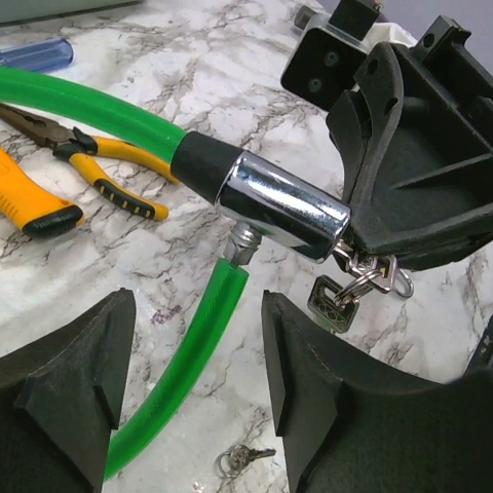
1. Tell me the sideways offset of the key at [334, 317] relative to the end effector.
right by 4.8 cm
